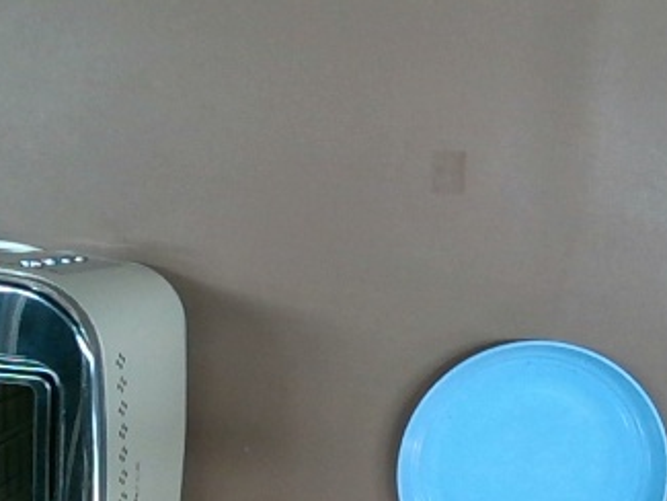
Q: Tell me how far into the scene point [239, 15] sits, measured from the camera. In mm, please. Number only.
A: 580
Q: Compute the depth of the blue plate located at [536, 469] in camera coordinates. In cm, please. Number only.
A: 56.6
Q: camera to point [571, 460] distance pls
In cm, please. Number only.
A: 56.3
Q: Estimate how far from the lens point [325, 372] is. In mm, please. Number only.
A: 584
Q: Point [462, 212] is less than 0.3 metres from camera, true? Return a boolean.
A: False
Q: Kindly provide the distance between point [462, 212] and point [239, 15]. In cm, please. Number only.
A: 20.6
